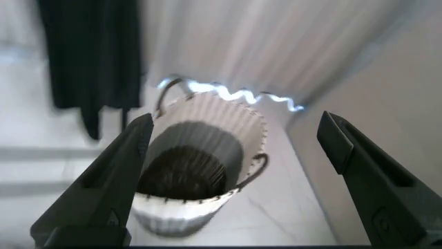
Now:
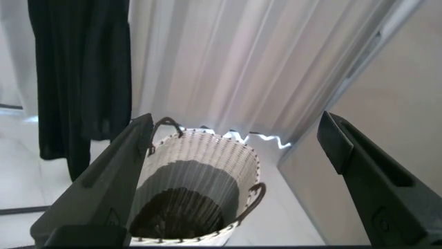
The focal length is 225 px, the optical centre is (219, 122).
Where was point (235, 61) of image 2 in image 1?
[254, 15]
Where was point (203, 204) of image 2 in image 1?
[208, 161]
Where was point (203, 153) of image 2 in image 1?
[211, 116]
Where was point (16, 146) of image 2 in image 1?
[33, 93]
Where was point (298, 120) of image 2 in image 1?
[314, 83]
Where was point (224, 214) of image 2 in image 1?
[228, 173]
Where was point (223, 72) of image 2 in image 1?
[240, 28]
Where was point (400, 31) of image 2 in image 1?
out of view
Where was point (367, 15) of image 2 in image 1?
out of view
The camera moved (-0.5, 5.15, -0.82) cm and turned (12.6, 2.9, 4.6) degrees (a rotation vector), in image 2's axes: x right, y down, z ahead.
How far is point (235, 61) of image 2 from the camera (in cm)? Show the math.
Same point in image 1: (254, 15)
Lens distortion: small
Corrected for the turn = (254, 15) rotated by (-12.6, -2.9, -4.6) degrees = (234, 69)
Shift in y = 69 - 61 = 8 px, too small to triangulate
Estimated depth ≈ 127.6 cm
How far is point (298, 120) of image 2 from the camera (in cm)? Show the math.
Same point in image 1: (314, 83)
Lens distortion: small
Corrected for the turn = (314, 83) rotated by (-12.6, -2.9, -4.6) degrees = (298, 126)
Shift in y = 126 - 120 = 6 px, too small to triangulate
Estimated depth ≈ 169.0 cm
